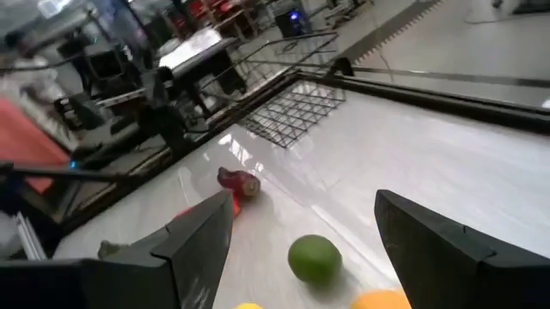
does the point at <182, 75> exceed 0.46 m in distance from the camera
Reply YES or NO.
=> YES
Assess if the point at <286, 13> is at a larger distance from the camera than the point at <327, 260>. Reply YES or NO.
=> YES
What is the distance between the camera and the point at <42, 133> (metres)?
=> about 3.70 m
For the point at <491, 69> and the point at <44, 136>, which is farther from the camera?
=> the point at <44, 136>
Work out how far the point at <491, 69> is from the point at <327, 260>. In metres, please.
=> about 2.20 m
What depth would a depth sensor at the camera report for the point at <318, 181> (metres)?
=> about 0.39 m
